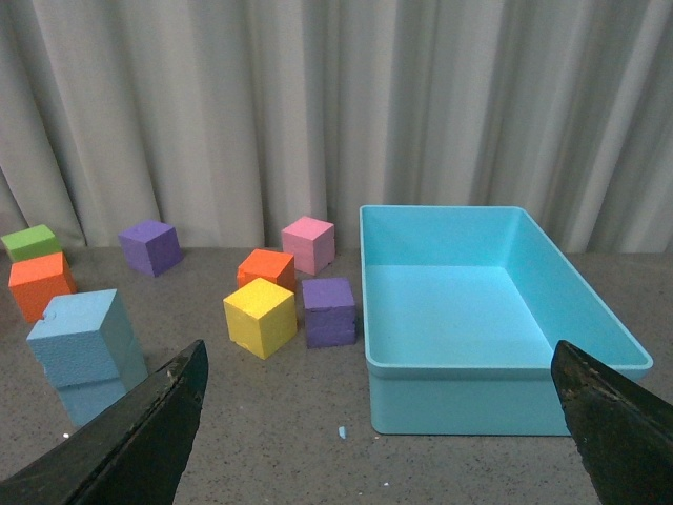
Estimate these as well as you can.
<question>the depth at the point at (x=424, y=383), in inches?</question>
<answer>13.7 in</answer>
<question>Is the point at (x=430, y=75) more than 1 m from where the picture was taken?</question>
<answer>no</answer>
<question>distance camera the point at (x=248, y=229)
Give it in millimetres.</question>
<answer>713 mm</answer>
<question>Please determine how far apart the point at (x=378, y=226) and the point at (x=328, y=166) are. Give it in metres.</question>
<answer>0.138 m</answer>
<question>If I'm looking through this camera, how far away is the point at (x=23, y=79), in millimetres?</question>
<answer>595 mm</answer>
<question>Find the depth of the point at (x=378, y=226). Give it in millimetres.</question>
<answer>637 mm</answer>
